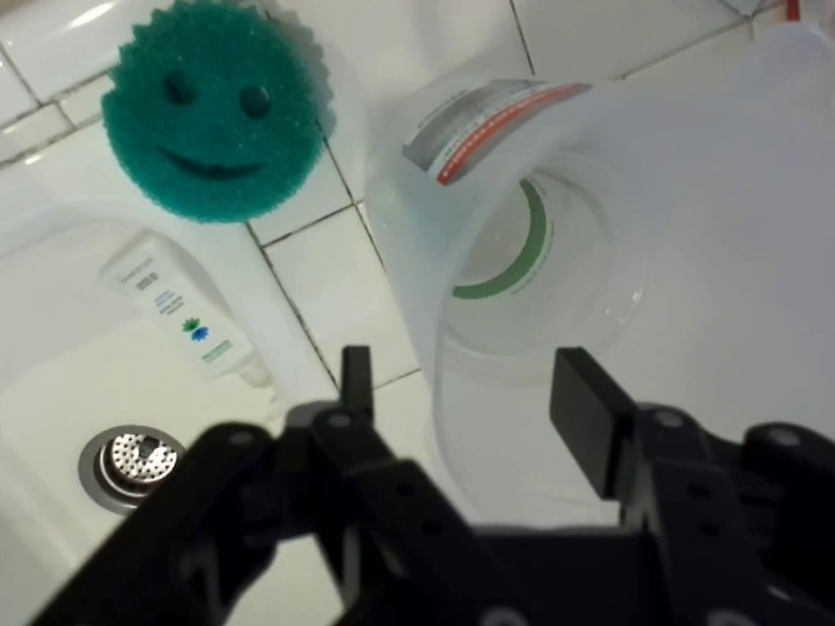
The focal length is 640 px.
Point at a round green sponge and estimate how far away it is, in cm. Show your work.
Position in the image: (213, 126)
Edges: (102, 111), (332, 111)
Apparent span = 332 − 102 = 230 px
True span ≈ 11.0 cm
Distance from the camera = focal length × true span ÷ apparent span = 640 × 11.0 ÷ 230 = 30.6 cm
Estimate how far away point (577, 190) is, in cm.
31.4
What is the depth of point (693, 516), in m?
0.090
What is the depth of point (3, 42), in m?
0.299
